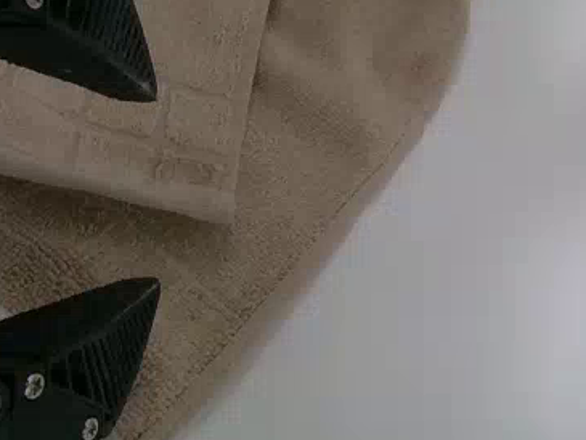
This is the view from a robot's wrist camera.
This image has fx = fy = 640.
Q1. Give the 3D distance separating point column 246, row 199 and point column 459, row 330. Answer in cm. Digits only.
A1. 10.7

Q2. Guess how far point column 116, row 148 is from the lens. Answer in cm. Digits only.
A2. 24.0

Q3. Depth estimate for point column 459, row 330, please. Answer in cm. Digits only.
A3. 27.0

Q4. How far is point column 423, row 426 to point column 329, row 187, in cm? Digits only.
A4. 10.5

